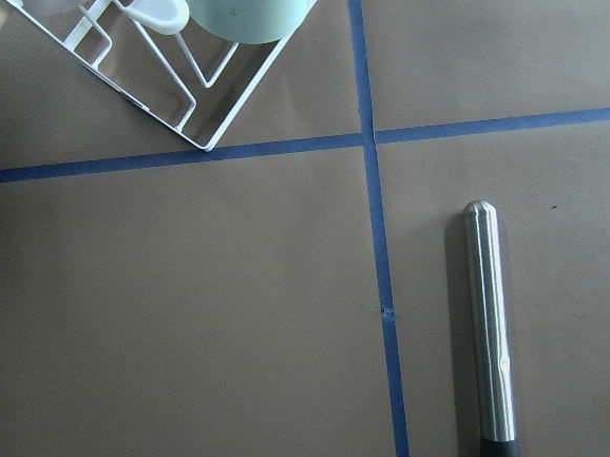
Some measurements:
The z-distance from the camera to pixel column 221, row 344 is 37 cm.
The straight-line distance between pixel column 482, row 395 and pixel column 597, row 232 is 15 cm.
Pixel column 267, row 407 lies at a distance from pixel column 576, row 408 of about 23 cm.
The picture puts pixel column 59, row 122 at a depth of 37 cm.
